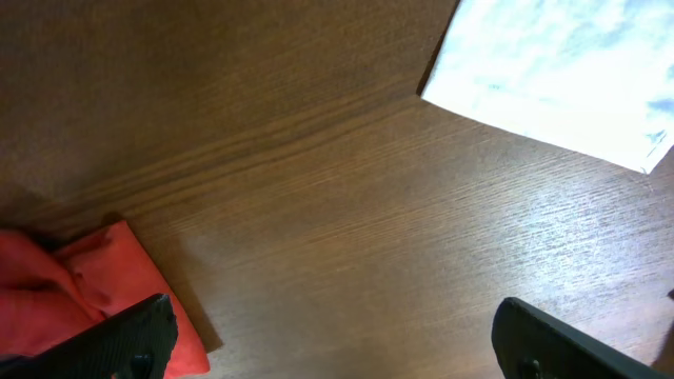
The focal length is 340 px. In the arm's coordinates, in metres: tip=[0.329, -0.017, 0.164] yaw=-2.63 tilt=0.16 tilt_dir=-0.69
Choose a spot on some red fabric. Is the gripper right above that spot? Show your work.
Red fabric: pixel (68, 287)
Where the gripper would land: (348, 170)
Error right in the image ≈ -0.217 m
Error up in the image ≈ -0.090 m
Image right, in the arm's axes = (cos(yaw), sin(yaw)) = (cos(-2.63), sin(-2.63)) = (-0.872, -0.490)
Image up, in the arm's axes = (-sin(yaw), cos(yaw)) = (0.490, -0.872)
Move = error right · image right + error up · image up = -0.217 · (-0.872, -0.490) + (-0.090) · (0.490, -0.872) = (0.145, 0.185) m
Target = tip + move = (0.329, -0.017) + (0.145, 0.185) = (0.474, 0.168) m
Distance to move = √(0.145² + 0.185²) = 0.235 m
Lined up (within 0.02 m)? 0.235 ≥ 0.02, so no
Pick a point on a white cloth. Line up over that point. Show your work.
White cloth: pixel (553, 68)
Where the gripper would land: (348, 170)
Error right in the image ≈ 0.138 m
Error up in the image ≈ 0.074 m
Image right, in the arm's axes = (cos(yaw), sin(yaw)) = (cos(-2.63), sin(-2.63)) = (-0.872, -0.490)
Image up, in the arm's axes = (-sin(yaw), cos(yaw)) = (0.490, -0.872)
Move = error right · image right + error up · image up = 0.138 · (-0.872, -0.490) + 0.074 · (0.490, -0.872) = (-0.084, -0.132) m
Target = tip + move = (0.329, -0.017) + (-0.084, -0.132) = (0.245, -0.149) m
Distance to move = √((-0.084)² + (-0.132)²) = 0.156 m
Lined up before moving (within 0.02 m)? 0.156 ≥ 0.02, so no
